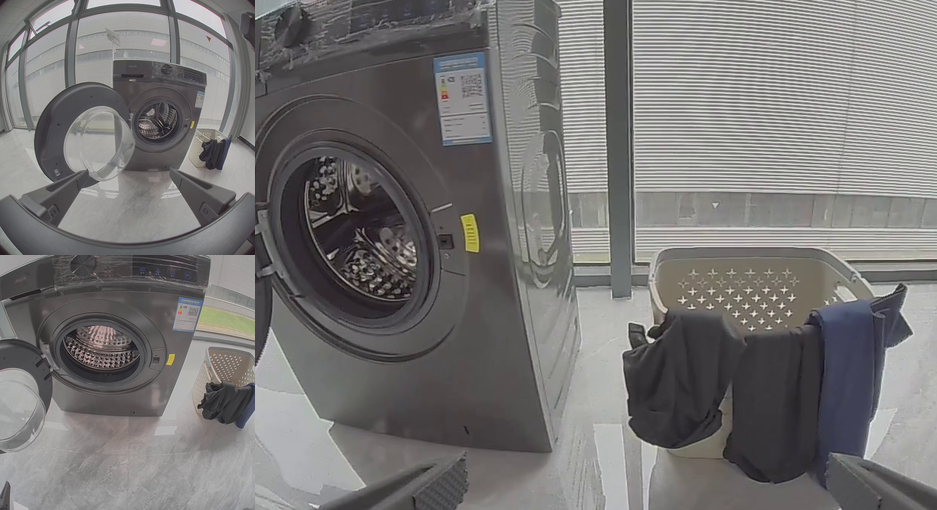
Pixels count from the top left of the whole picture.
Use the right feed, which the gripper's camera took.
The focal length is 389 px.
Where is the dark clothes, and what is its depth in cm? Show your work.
Location: (726, 378)
Edges: (622, 358), (726, 391)
Size in pixels = sqrt((726 - 622)^2 + (391 - 358)^2) = 109 px
Physical size: about 16.3 cm
Distance = focal length * physical size / size in pixels = 389 * 16.3 / 109 = 58.2 cm
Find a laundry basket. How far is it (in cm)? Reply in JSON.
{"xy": [757, 289], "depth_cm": 80.0}
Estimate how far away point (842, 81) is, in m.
1.119
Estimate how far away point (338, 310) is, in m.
0.585
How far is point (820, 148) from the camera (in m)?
1.221
